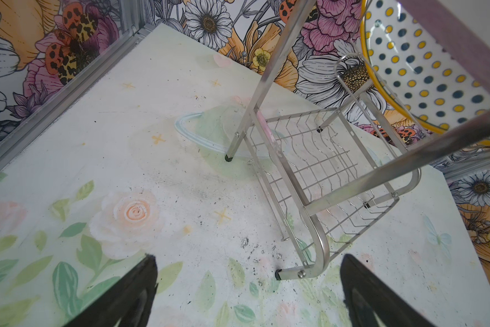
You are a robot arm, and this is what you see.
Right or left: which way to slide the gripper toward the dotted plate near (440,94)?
right

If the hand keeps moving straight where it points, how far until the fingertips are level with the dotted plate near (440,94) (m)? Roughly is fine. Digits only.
0.11

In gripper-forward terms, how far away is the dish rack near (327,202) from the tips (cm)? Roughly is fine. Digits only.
9

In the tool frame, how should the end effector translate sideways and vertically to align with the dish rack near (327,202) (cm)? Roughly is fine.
right: 8, down: 4

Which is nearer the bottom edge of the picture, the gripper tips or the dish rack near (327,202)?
the gripper tips

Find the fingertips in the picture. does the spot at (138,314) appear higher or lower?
lower

